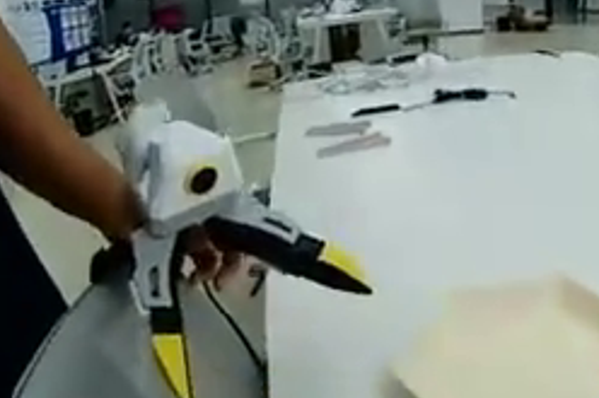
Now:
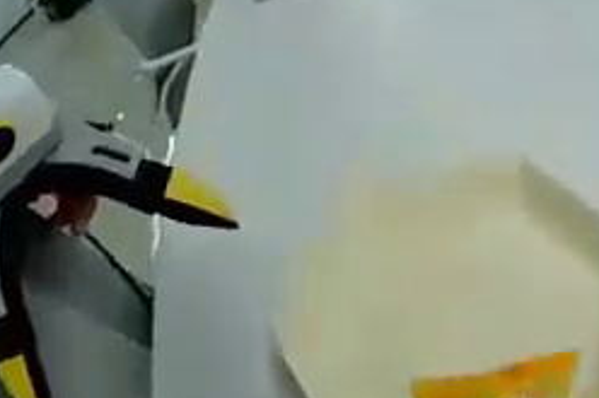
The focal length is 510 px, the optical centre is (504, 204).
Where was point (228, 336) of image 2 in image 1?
[341, 386]
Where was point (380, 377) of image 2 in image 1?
out of view
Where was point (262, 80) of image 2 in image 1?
[340, 218]
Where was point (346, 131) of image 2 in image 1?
[421, 260]
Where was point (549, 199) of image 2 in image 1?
[582, 300]
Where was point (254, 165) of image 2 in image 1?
hidden
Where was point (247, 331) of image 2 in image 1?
[358, 383]
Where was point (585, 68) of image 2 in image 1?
[598, 224]
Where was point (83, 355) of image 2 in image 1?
[205, 389]
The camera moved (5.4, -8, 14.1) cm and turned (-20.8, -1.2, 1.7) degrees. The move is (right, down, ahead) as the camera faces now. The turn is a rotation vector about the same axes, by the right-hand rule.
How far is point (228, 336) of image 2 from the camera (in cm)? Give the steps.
Same point in image 1: (341, 386)
Lens distortion: too large to triangulate
Estimated depth ~ 29.4 cm
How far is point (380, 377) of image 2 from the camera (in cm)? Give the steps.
Same point in image 1: out of view, so can't triangulate
Estimated depth ~ 27.0 cm
